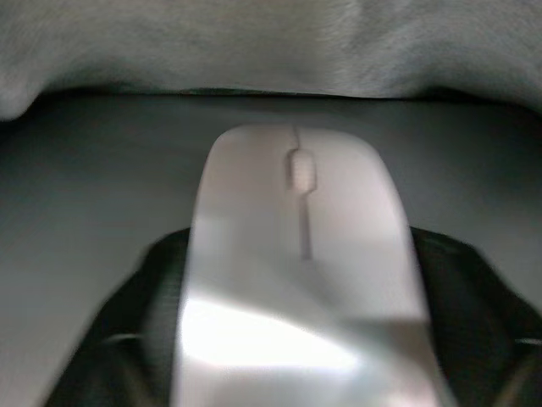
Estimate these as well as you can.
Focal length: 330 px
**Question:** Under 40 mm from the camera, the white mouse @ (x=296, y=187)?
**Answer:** no

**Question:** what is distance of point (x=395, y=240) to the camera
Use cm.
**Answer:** 8.0 cm.

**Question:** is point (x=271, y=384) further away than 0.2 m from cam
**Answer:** no

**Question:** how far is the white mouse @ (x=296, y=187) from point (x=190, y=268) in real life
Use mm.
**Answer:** Close to 33 mm.

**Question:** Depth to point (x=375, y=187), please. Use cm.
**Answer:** The depth is 9.0 cm.

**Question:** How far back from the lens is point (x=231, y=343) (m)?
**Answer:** It's 0.065 m away.

